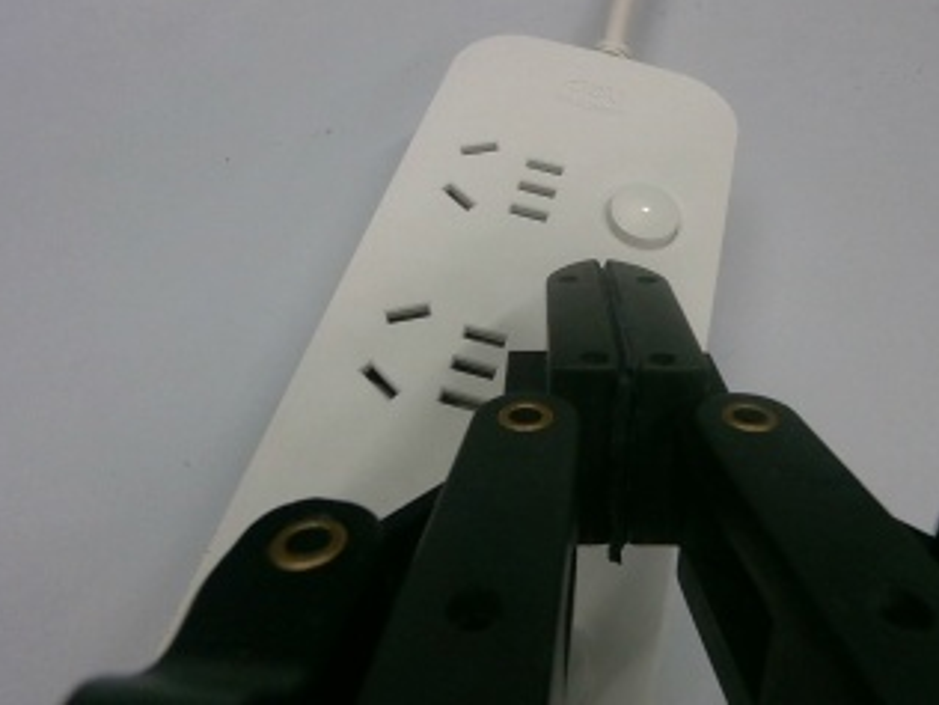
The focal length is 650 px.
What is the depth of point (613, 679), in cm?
9.3
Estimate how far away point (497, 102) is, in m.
0.148
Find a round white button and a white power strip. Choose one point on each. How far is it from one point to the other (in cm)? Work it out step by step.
Round white button: pixel (646, 221), depth ≈ 13.3 cm
White power strip: pixel (572, 159), depth ≈ 14.1 cm
Difference across the image ≈ 2.2 cm
Depth difference = 14.1 − 13.3 = 0.8 cm
Straight-line distance = √(difference across the image² + depth difference²) = √(2.2² + 0.8²) = 2.3 cm
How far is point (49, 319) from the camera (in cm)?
14.5
